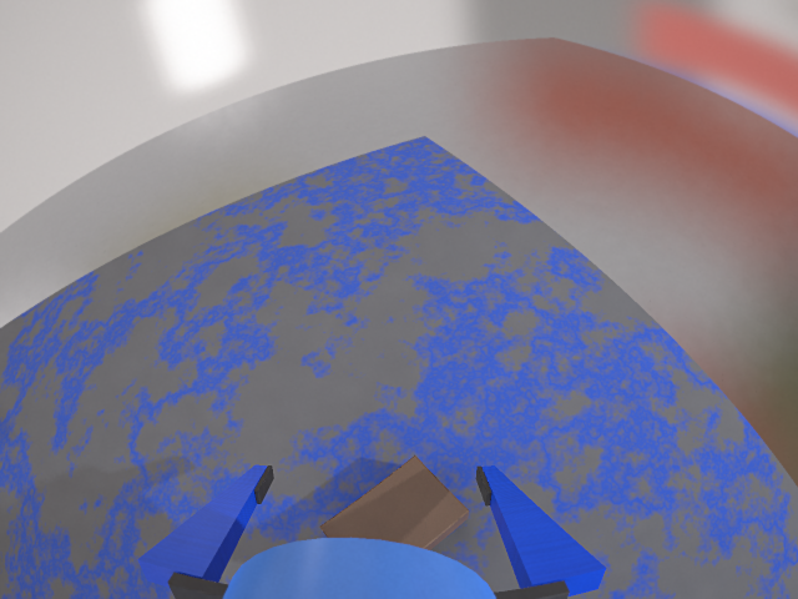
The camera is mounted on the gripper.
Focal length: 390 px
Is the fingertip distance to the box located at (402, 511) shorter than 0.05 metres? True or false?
true
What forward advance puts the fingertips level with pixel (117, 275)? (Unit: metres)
0.236 metres from the fingertips.
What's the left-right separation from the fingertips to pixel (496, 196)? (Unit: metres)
0.115 metres to the right, roughly.
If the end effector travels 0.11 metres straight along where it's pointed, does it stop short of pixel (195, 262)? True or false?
true
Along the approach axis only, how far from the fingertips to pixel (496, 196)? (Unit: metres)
About 0.230 metres along the axis.
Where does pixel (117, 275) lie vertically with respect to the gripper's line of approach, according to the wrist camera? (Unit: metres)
Offset is 0.084 metres up.
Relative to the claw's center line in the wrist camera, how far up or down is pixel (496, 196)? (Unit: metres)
Jog 0.159 metres up.
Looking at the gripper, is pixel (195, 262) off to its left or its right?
Left, no doubt.
